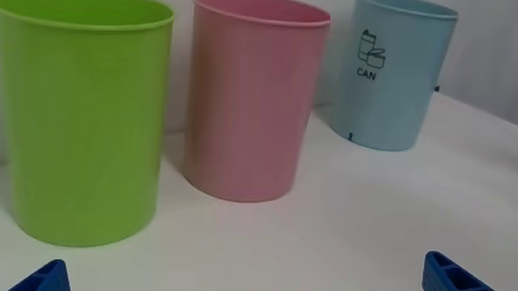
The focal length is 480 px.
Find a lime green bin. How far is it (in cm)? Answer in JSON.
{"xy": [79, 122], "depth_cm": 39.1}
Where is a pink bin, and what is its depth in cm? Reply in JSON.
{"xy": [249, 104], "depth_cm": 48.2}
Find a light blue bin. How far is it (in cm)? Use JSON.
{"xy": [386, 73], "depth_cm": 65.1}
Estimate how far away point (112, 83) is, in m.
0.39
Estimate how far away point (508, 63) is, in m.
1.23
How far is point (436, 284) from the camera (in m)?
0.14
